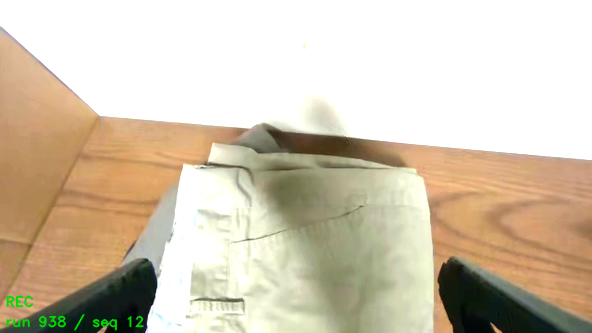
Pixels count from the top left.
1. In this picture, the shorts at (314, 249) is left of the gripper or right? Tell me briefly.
Hmm, right.
